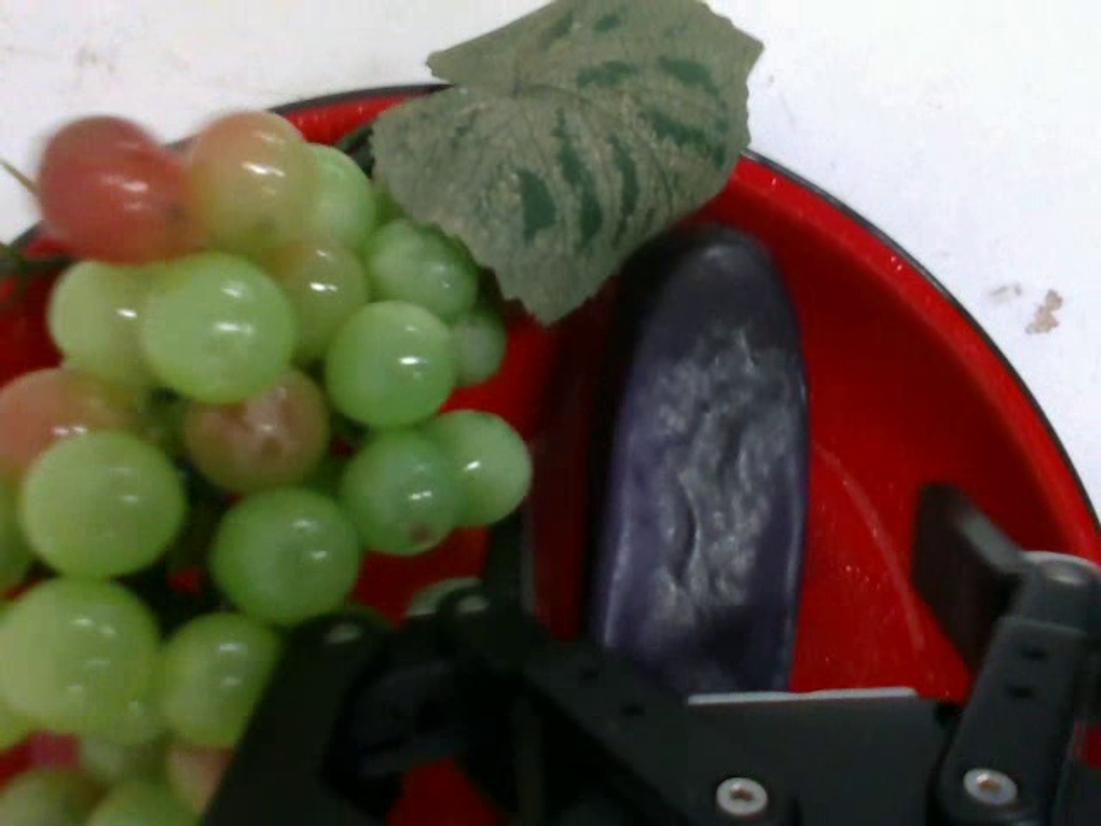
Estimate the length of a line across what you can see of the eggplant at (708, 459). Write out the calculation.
Real size ~ 3.8 cm
Edge pixels: (604, 453), (807, 465)
Apparent size = sqrt((807 - 604)**2 + (465 - 453)**2) = 203 px
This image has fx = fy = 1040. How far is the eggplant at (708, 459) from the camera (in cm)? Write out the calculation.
Distance = focal length * real size / apparent size = 1040 * 3.8 / 203 = 19.5 cm
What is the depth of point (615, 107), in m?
0.19
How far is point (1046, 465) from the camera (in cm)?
20.8
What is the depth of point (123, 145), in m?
0.15
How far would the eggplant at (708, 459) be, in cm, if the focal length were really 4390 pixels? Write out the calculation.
Distance = focal length * real size / apparent size = 4390 * 3.8 / 203 = 82.2 cm
